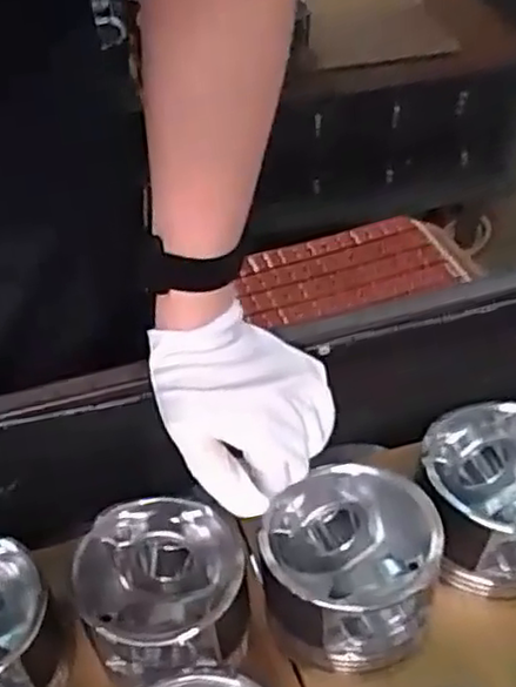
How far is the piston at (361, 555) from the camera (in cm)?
52.7
